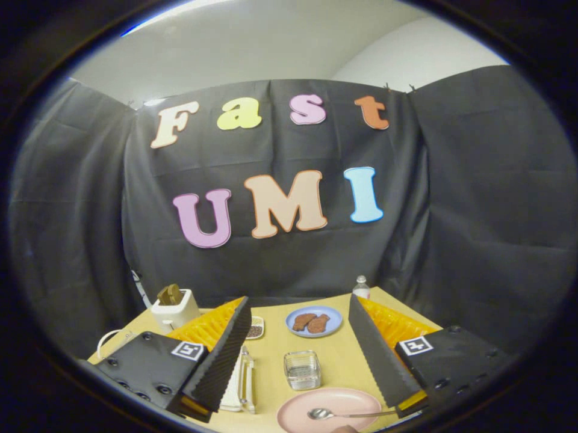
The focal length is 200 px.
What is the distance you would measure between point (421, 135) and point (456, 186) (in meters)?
0.444

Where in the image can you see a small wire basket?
[302, 369]

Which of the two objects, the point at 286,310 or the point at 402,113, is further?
the point at 402,113

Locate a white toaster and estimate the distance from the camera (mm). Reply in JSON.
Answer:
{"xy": [174, 308], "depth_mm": 512}

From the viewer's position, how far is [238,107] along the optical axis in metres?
0.939

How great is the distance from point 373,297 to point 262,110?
1.222 m

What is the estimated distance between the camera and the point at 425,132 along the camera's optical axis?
867 mm

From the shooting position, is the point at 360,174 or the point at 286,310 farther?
the point at 360,174

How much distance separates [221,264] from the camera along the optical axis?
946 millimetres

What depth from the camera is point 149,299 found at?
0.911 meters

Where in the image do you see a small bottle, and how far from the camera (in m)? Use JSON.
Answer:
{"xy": [361, 287], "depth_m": 0.597}

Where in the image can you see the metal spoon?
(327, 414)

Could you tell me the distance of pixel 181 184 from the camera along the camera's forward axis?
91.4cm

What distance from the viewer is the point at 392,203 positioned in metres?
0.923

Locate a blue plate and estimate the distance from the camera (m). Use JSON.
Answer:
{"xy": [313, 322], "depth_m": 0.612}

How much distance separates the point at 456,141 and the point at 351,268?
0.961 metres

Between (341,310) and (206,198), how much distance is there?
2.790 ft

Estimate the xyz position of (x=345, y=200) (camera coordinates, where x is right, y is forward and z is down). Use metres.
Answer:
(0.282, 0.953, -0.093)

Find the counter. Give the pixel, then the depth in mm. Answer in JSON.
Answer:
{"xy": [273, 361], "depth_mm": 426}

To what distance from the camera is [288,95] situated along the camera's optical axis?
0.953 metres

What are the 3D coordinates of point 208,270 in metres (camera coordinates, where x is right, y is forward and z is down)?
(-0.425, 0.939, 0.318)

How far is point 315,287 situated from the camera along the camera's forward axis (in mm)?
933
